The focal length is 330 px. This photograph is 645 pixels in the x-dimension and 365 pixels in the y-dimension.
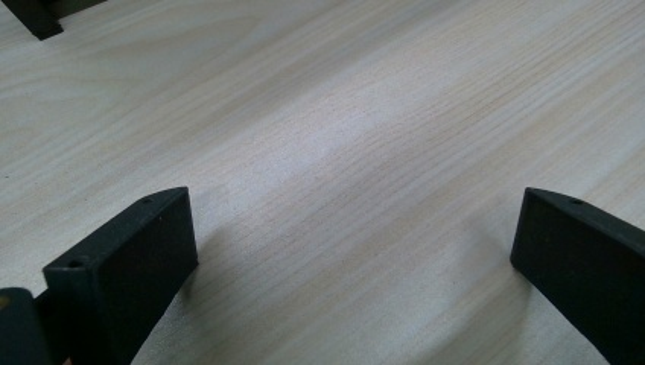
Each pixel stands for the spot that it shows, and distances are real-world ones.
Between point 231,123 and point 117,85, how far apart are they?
61 mm

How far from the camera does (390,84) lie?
6.11 inches

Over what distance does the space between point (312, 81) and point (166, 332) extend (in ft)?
0.383

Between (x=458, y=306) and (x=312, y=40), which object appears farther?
(x=312, y=40)

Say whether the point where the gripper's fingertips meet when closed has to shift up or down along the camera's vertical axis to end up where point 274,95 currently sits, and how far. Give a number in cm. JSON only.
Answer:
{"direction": "up", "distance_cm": 4.8}

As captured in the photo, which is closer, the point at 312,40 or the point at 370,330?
the point at 370,330

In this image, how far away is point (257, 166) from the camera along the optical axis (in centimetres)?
13.5

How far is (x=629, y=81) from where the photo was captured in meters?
0.158

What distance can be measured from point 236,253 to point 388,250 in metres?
0.055

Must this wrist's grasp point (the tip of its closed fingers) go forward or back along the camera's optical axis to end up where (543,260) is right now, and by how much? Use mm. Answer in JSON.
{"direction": "back", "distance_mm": 29}

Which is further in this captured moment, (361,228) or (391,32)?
(391,32)

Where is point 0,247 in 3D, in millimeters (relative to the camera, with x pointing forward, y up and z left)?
(119, -23, 117)

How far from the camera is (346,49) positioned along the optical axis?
16.5 centimetres

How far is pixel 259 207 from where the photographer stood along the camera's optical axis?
0.127m

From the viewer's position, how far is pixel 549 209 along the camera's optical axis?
0.267ft

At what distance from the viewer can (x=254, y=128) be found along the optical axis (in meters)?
0.143

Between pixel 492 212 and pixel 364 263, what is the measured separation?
0.054m

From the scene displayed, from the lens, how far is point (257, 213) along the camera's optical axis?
0.415 feet

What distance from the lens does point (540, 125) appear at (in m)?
0.145

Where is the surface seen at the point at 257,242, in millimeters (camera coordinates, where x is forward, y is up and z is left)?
(122, -22, 24)

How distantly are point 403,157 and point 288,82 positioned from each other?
6.4 centimetres

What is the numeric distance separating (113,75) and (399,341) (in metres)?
0.169

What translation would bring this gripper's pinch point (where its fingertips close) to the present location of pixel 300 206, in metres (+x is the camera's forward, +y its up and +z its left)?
(0.013, -0.001, 0.018)

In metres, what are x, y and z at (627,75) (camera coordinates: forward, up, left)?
(0.159, 0.052, -0.148)

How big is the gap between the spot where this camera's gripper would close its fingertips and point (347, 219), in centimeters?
1.3
